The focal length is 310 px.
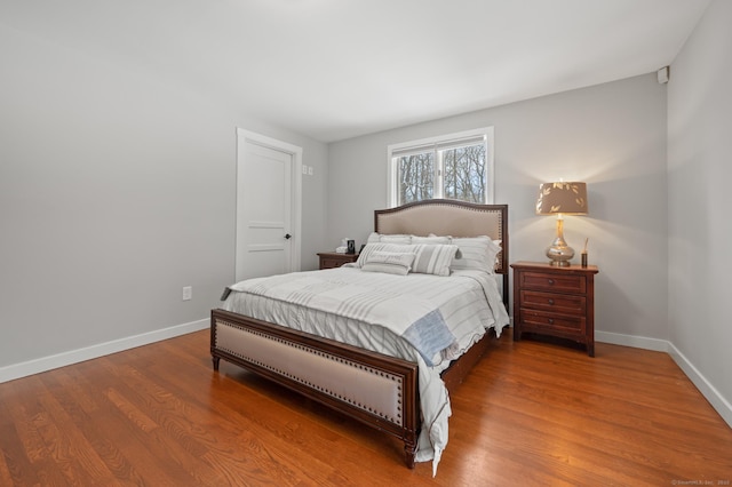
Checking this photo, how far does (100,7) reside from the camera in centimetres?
200

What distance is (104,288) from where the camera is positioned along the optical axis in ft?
8.57

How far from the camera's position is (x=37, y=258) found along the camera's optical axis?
2285 mm

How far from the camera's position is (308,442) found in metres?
1.50

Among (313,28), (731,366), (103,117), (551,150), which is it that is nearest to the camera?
(731,366)

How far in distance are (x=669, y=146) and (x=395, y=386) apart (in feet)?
10.2

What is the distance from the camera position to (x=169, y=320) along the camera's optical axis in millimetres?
3045

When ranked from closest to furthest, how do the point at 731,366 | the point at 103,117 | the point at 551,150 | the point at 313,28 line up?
the point at 731,366 < the point at 313,28 < the point at 103,117 < the point at 551,150

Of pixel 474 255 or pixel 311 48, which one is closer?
pixel 311 48

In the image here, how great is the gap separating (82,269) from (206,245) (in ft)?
3.39

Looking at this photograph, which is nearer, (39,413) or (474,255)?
(39,413)

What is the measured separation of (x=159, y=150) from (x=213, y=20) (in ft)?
4.62

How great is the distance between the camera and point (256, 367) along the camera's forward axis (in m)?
2.04

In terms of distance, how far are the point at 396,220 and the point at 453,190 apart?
79 centimetres

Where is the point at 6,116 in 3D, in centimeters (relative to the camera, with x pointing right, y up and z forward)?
(-250, 89, 215)

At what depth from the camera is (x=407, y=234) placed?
3799 millimetres

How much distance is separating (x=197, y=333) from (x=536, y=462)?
3.09 meters

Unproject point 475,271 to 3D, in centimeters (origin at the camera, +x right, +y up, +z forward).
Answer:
(100, -26, 283)

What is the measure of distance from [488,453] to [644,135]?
119 inches

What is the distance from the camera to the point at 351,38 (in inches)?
90.0

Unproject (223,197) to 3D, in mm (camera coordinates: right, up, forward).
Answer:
(-1611, 524, 3498)

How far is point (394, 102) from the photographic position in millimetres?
3361

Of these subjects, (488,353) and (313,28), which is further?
(488,353)
